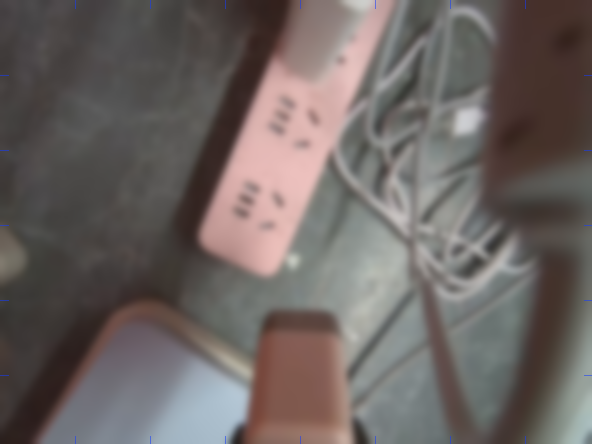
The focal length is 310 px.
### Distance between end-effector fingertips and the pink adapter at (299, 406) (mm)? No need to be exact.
About 28 mm.

